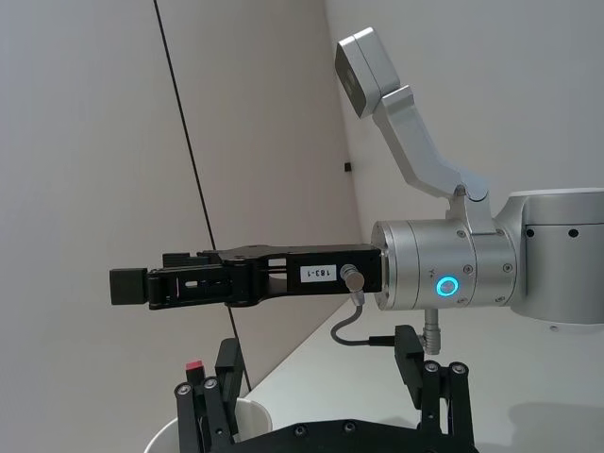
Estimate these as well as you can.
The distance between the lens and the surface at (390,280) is 8.8 in.
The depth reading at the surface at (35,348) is 11.9 in.
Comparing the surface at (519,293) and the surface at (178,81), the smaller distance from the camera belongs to the surface at (519,293).
